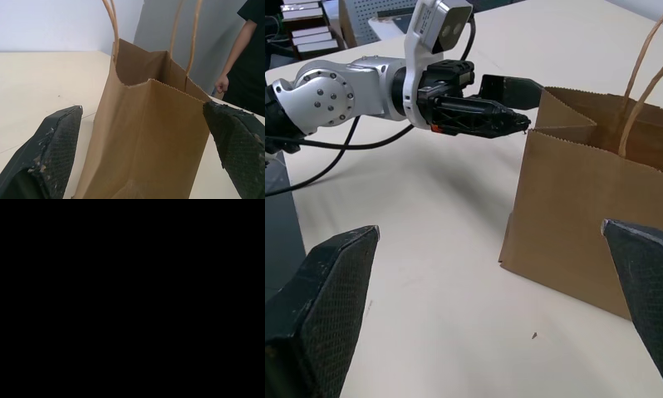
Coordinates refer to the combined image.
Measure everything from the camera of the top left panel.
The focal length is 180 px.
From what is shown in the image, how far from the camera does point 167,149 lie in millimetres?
128

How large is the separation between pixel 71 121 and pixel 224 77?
3.354 ft

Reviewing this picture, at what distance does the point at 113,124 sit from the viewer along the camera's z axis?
0.12 meters

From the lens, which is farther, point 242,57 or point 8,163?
point 242,57

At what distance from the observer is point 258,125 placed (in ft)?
0.23

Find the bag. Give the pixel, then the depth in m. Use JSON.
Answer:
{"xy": [145, 137], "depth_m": 0.128}

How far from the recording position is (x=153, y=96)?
11.4cm

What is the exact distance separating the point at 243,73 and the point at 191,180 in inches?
36.59

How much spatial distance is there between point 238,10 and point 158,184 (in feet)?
3.31

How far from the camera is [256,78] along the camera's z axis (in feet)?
2.86

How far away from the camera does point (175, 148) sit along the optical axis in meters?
0.13

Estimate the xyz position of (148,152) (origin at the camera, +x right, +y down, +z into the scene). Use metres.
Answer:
(0.011, 0.037, 0.129)

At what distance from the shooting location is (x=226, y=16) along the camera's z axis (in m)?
0.88

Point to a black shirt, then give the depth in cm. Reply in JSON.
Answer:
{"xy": [256, 53], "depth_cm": 86.2}

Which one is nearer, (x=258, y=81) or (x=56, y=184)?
(x=56, y=184)

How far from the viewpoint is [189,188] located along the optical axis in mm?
142

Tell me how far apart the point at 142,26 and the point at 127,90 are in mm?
921

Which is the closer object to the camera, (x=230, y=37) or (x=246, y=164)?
(x=246, y=164)

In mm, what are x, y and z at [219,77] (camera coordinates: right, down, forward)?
(467, -115, 968)
